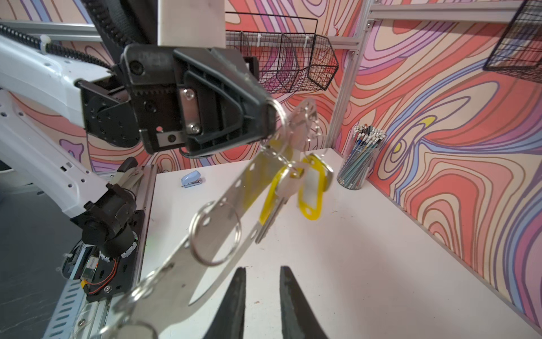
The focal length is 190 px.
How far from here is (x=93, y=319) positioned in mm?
326

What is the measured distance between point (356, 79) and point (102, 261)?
2.997 feet

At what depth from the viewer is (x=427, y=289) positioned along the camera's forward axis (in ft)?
1.312

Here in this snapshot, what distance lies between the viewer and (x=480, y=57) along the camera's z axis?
0.415 m

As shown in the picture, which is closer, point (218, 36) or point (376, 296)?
point (218, 36)

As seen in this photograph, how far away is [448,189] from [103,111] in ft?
2.387

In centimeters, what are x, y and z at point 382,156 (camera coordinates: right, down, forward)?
(42.4, -4.2, 65.6)

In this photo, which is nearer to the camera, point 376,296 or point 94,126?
point 94,126

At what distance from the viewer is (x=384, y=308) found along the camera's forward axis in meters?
0.368

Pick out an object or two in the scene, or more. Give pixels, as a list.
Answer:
- keys [274,210]

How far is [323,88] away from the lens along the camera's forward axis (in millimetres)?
575

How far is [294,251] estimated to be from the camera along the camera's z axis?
45.0 centimetres

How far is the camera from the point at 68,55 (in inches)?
9.01

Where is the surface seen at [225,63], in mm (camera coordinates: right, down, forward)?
(-20, -58, 111)

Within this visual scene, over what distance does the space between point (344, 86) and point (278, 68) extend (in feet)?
0.977

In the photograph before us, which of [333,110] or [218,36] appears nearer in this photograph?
[218,36]

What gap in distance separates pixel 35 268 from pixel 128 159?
0.982 feet

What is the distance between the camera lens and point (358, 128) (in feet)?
1.840
